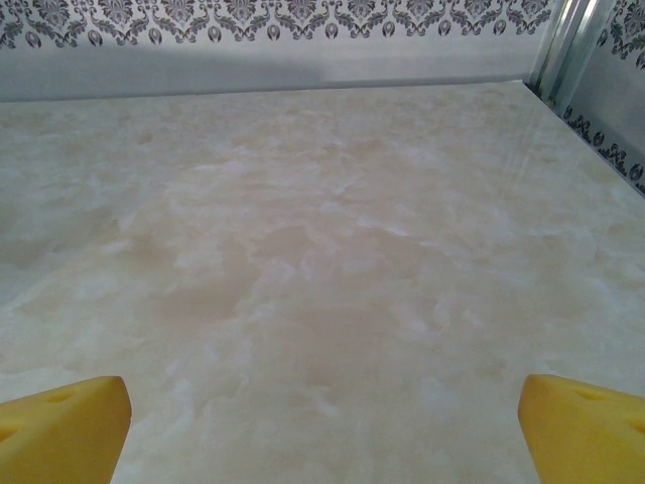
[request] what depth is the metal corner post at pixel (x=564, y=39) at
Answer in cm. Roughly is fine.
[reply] 41 cm
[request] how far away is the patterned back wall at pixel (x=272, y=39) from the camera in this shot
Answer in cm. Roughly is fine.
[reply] 41 cm
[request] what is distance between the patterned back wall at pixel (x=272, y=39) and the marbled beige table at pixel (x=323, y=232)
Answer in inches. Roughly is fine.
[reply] 10 in
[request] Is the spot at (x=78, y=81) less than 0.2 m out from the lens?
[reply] no
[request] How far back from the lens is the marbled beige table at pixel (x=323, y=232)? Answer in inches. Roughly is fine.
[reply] 10 in
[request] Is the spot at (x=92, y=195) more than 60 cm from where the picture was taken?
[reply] no
